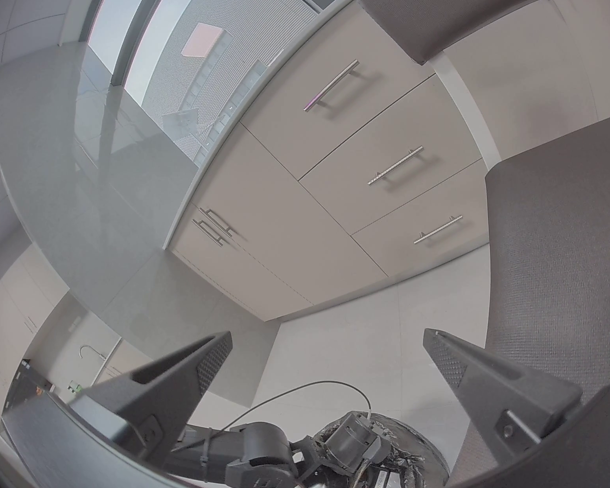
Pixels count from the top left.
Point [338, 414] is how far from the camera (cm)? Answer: 54.6 centimeters.
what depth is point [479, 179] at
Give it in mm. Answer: 375 millimeters.
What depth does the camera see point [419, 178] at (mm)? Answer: 427 millimeters.
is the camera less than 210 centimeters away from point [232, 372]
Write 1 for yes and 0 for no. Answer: 1
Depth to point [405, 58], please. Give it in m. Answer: 0.273 meters.
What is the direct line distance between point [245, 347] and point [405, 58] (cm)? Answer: 126.9 centimeters.
